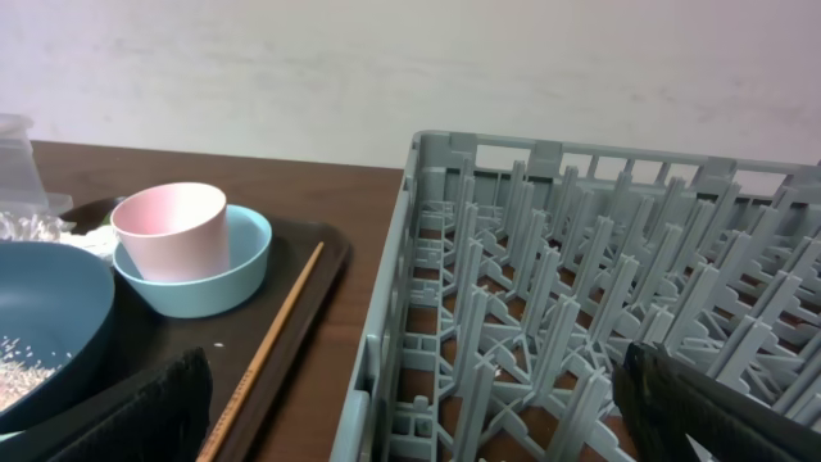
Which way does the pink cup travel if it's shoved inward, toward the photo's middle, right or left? right
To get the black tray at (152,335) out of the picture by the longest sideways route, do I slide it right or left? right
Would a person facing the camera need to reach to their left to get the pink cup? no
